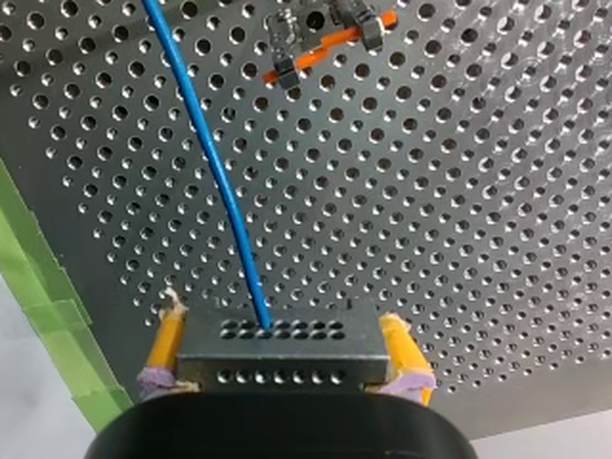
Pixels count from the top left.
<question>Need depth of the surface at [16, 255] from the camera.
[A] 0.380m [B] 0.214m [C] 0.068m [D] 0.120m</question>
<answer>A</answer>
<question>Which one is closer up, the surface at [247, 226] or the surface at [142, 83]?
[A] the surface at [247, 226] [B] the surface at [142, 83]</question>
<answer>B</answer>
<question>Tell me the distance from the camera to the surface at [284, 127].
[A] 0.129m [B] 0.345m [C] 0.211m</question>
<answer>B</answer>
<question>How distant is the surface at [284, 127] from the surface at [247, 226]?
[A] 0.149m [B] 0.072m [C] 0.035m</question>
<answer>B</answer>
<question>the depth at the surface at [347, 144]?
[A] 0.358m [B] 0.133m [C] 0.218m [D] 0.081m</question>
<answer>A</answer>
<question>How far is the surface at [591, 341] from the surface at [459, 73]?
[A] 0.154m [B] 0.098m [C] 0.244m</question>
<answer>C</answer>
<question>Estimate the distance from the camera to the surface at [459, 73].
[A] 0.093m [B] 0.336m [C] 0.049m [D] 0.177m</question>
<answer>B</answer>
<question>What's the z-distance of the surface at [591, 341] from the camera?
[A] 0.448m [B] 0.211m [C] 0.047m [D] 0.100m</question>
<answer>A</answer>
